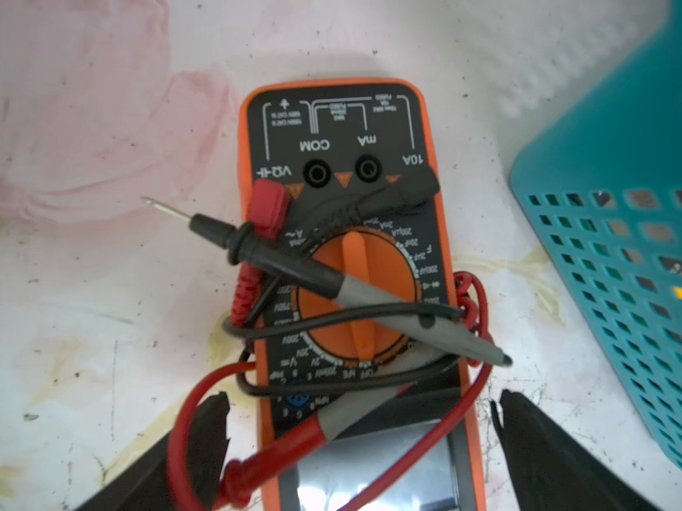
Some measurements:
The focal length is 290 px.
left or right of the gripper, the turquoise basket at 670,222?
Compared with the jaws, the turquoise basket at 670,222 is off to the right.
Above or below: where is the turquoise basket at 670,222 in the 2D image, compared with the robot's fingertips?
In the 2D image, the turquoise basket at 670,222 is above the robot's fingertips.
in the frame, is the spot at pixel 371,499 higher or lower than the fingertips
In the frame, the spot at pixel 371,499 appears lower than the fingertips.
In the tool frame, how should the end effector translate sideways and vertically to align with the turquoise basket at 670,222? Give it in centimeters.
The in-plane displacement from the gripper axis to the turquoise basket at 670,222 amounts to 8.1cm to the right and 5.9cm up.
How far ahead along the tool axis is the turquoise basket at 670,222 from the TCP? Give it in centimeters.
Along where the gripper points, the separation between its tips and the turquoise basket at 670,222 is 0.9cm.
